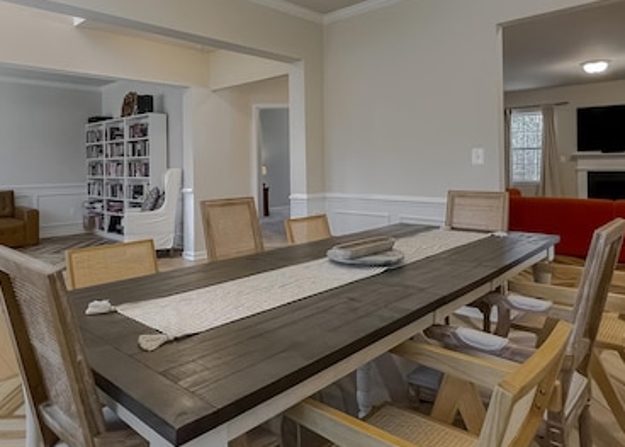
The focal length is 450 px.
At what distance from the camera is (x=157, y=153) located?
6.14m

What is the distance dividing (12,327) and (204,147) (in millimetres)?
4782

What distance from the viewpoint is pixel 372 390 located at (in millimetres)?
2120

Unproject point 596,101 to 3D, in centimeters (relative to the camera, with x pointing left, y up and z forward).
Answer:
(-494, 218, 805)

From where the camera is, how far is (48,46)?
4.35 metres

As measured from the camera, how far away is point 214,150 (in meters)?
5.78

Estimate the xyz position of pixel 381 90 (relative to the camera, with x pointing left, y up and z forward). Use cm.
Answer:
(-60, 118, 394)

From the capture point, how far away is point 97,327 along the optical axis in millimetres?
1272

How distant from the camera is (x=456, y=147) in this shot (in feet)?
11.7

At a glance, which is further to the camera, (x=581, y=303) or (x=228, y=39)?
(x=228, y=39)

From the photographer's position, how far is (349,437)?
1.00m

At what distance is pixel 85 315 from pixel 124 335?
24 centimetres

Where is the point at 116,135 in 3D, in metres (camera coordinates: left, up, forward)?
(3.09, 1.40, 6.82)

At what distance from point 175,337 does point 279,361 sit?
12.1 inches

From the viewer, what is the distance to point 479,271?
1859 millimetres

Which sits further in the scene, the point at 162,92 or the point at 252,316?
the point at 162,92

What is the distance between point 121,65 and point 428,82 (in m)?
3.46

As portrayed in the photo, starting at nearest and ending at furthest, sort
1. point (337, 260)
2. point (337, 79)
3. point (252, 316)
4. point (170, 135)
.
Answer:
point (252, 316), point (337, 260), point (337, 79), point (170, 135)

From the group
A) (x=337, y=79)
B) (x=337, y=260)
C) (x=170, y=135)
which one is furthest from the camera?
(x=170, y=135)

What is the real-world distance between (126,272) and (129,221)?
393 cm

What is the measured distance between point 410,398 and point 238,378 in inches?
55.4

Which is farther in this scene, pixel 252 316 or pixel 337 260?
pixel 337 260

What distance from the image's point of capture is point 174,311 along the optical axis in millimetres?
1394
